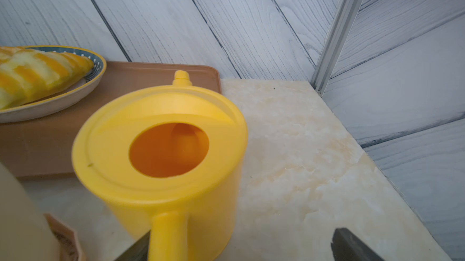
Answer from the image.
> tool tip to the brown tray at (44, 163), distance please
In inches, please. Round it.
Around 10 inches to the brown tray at (44, 163).
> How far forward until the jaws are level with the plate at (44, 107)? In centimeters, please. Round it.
15 centimeters more.
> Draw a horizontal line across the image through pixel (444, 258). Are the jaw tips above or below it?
The jaw tips appear above pixel (444, 258) in the image.
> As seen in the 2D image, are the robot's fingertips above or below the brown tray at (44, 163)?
In the 2D image, the robot's fingertips are below the brown tray at (44, 163).
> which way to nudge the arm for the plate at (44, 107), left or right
I'm going with left.
